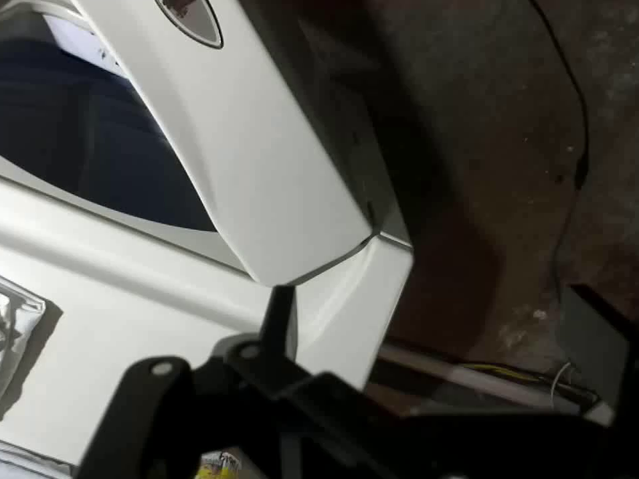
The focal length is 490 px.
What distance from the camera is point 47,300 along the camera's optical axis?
1.541 ft

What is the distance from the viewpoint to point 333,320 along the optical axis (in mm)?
520

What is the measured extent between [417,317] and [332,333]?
1154 mm

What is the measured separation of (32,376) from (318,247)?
324 mm

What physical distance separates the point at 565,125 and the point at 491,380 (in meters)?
0.900

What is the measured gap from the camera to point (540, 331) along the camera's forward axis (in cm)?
164.4

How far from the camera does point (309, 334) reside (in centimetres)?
52.5

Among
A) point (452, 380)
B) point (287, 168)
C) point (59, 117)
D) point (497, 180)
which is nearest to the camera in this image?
point (287, 168)

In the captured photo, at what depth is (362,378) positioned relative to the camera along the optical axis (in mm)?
533

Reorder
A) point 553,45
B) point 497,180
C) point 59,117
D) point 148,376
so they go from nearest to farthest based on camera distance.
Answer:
1. point 148,376
2. point 59,117
3. point 553,45
4. point 497,180

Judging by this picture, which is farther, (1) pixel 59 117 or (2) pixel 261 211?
(1) pixel 59 117

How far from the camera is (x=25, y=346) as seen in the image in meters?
0.476

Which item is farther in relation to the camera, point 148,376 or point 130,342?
point 130,342

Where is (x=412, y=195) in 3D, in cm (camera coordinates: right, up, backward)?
(26.9, 12.6, -140.6)

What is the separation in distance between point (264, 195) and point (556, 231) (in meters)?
1.262

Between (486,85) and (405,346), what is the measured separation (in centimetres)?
86.5

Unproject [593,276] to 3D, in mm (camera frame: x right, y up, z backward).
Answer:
(873, -119, -1533)

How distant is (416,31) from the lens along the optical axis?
3.914 ft

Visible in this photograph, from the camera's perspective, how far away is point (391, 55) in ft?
4.010

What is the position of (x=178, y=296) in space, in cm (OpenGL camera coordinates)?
(-14.1, -5.7, -49.6)

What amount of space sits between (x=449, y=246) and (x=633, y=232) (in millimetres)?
556

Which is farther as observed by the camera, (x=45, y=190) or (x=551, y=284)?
(x=551, y=284)

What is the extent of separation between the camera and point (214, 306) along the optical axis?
505mm
